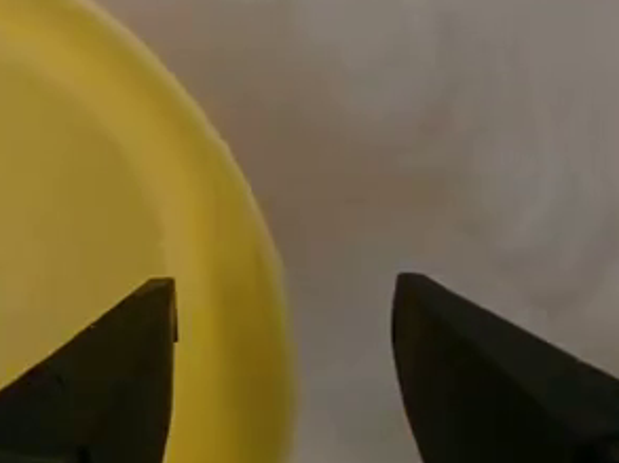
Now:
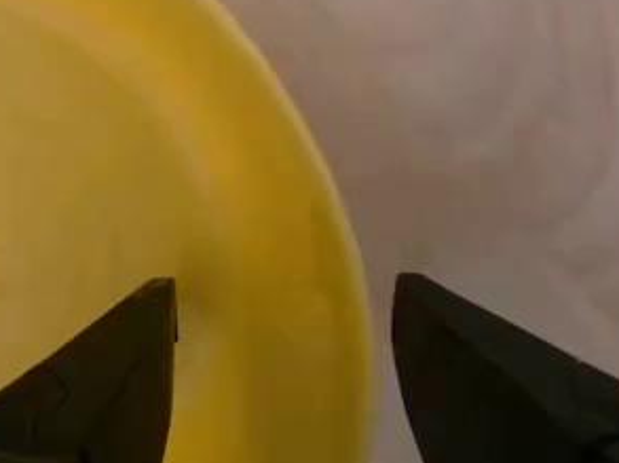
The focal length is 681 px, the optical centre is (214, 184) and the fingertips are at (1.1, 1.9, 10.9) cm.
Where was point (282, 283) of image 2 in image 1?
[240, 288]
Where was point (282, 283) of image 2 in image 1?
[240, 288]
